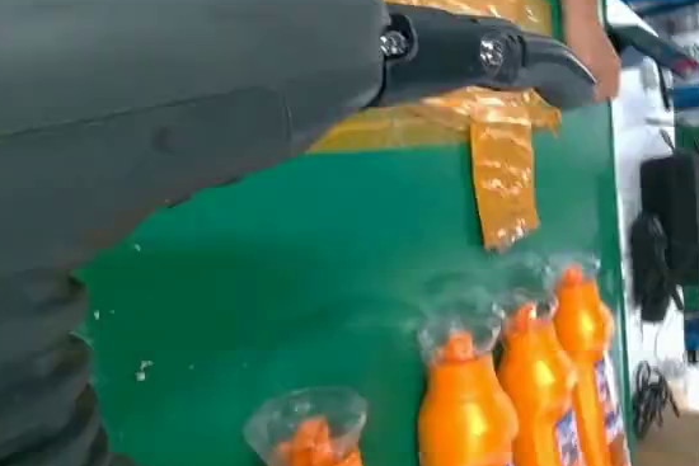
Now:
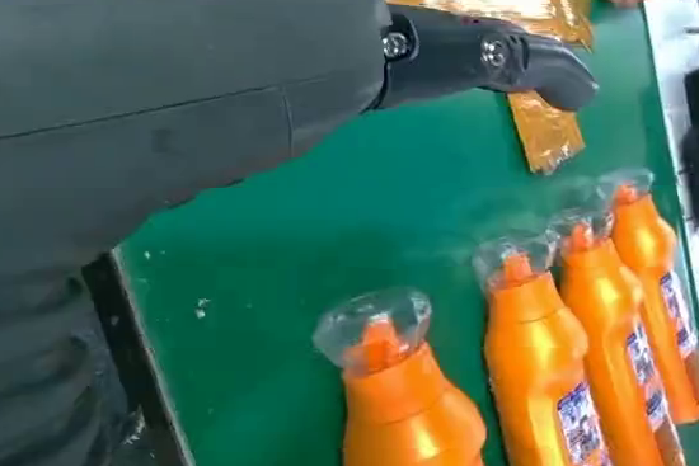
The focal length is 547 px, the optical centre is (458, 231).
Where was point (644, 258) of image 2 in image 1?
[583, 341]
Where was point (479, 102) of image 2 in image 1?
[444, 173]
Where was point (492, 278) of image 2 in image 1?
[435, 353]
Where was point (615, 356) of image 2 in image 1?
[544, 439]
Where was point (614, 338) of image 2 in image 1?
[544, 421]
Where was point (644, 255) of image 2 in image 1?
[583, 339]
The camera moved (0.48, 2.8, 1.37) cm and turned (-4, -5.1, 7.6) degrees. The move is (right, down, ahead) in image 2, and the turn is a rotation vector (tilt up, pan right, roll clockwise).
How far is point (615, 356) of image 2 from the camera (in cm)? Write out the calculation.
Match in image 1: (544, 439)
Lens distortion: small
Without the rotation = (544, 439) rotated by (4, 5.1, -7.6) degrees = (616, 384)
Parallax in y = 384 - 356 = 28 px
Pixels from centre = 384 - 231 = 153 px
Depth = (focal length · move down - pixels from centre · move ahead) / parallax = (547 · 2.8 - 153 · 1.37) / 28 = (1531.6 - 209.61) / 28 = 1321.99 / 28 = 47.2 cm
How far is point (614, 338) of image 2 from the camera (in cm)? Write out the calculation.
Match in image 1: (544, 421)
Lens distortion: small
Without the rotation = (544, 421) rotated by (4, 5.1, -7.6) degrees = (614, 366)
Parallax in y = 366 - 338 = 28 px
Pixels from centre = 366 - 231 = 135 px
Depth = (focal length · move down - pixels from centre · move ahead) / parallax = (547 · 2.8 - 135 · 1.37) / 28 = (1531.6 - 184.95) / 28 = 1346.65 / 28 = 48.1 cm
